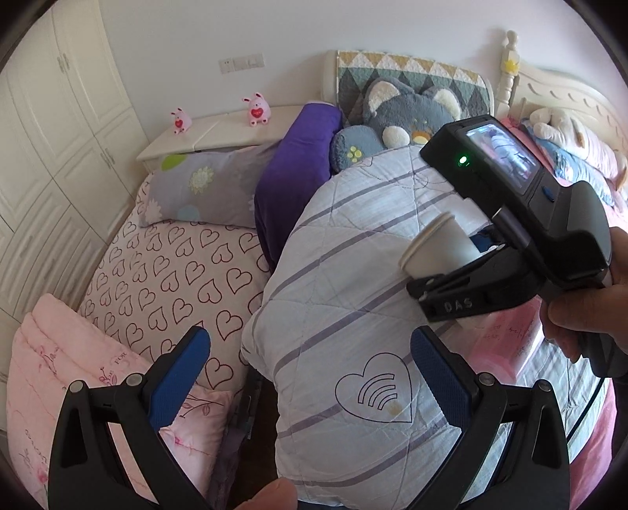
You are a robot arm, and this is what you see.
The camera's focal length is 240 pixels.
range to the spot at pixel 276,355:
20.6 cm
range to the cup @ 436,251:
17.2 cm
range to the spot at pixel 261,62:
87.6 cm
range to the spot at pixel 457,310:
12.0 cm
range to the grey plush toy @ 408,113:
67.0 cm
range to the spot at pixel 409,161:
32.9 cm
